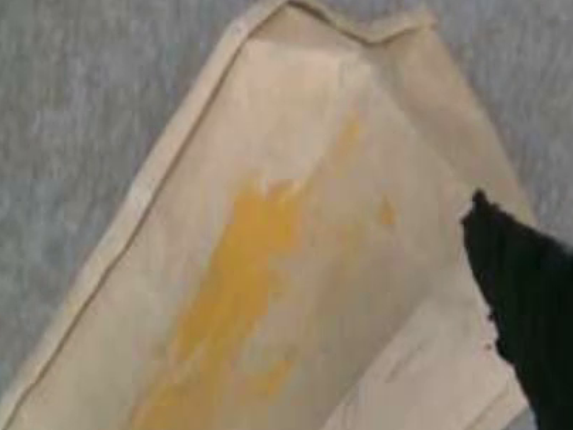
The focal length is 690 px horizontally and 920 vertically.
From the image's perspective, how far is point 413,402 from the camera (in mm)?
211

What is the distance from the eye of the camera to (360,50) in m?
0.187

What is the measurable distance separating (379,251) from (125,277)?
0.070 metres

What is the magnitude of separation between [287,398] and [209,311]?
27mm

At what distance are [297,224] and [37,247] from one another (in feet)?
0.446

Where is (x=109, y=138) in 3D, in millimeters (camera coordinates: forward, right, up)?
(263, -69, 23)

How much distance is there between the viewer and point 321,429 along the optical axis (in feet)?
0.609

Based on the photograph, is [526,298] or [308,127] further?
[308,127]

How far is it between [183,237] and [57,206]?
101 mm

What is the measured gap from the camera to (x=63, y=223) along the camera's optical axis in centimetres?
26.9

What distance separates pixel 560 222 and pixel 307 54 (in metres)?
0.103

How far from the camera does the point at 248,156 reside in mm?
187

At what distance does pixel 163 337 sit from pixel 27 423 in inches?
2.02

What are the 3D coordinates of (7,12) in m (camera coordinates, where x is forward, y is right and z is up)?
(0.267, -0.113, 0.063)

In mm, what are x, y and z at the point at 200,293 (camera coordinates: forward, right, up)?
(190, -24, -16)

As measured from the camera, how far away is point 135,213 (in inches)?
7.60

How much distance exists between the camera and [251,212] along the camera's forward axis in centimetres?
18.7

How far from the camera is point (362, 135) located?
18.1 cm

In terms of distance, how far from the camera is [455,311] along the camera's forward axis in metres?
0.190
